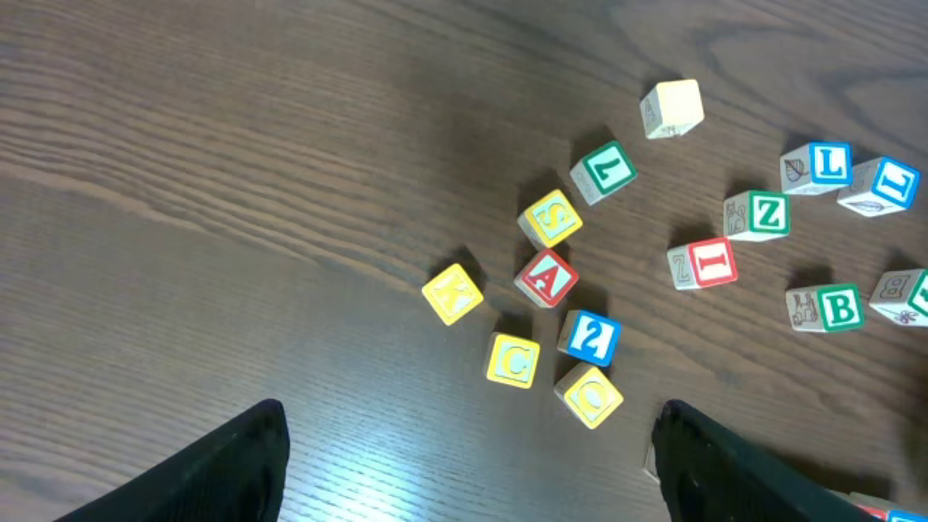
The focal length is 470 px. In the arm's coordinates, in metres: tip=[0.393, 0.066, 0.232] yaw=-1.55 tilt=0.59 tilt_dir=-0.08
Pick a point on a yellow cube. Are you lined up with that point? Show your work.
Yellow cube: at (453, 295)
Where the gripper would land: (441, 354)
Offset right in the image ≈ 0.007 m
Offset up in the image ≈ 0.040 m
Image right, in the arm's axes = (cos(yaw), sin(yaw)) = (cos(-1.55), sin(-1.55)) = (0.021, -1.000)
Image up, in the arm's axes = (-sin(yaw), cos(yaw)) = (1.000, 0.021)
Move = offset right × image right + offset up × image up = 0.007 × (0.021, -1.000) + 0.040 × (1.000, 0.021) = (0.040, -0.006) m
Target = tip + move = (0.393, 0.066) + (0.040, -0.006) = (0.433, 0.060) m
Length of the move = √(0.040² + (-0.006)²) = 0.040 m
Lined up (within 0.02 m)? 0.040 ≥ 0.02, so no
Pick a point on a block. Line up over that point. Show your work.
Block: at (672, 103)
Where the gripper would land: (441, 354)
Offset right in the image ≈ 0.157 m
Offset up in the image ≈ 0.175 m
Image right, in the arm's axes = (cos(yaw), sin(yaw)) = (cos(-1.55), sin(-1.55)) = (0.021, -1.000)
Image up, in the arm's axes = (-sin(yaw), cos(yaw)) = (1.000, 0.021)
Move = offset right × image right + offset up × image up = 0.157 × (0.021, -1.000) + 0.175 × (1.000, 0.021) = (0.178, -0.153) m
Target = tip + move = (0.393, 0.066) + (0.178, -0.153) = (0.571, -0.087) m
Length of the move = √(0.178² + (-0.153)²) = 0.235 m
Lined up before the move (within 0.02 m)? 0.235 ≥ 0.02, so no
